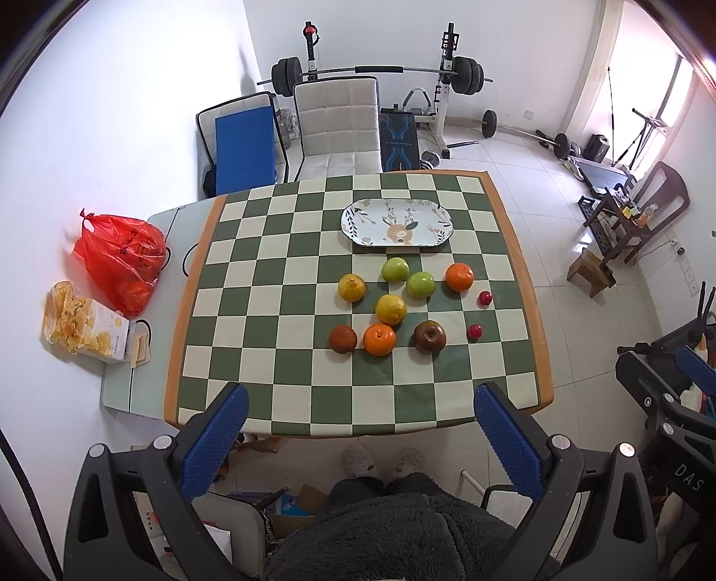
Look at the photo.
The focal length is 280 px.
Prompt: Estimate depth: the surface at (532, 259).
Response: 145.2 centimeters.

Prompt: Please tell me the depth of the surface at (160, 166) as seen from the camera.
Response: 78.6 centimeters.

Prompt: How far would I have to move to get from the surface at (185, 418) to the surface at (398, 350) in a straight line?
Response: 48.9 centimeters.

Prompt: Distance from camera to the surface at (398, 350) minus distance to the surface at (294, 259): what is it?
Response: -10.2 centimeters.

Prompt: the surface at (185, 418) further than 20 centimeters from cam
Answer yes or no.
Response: Yes.

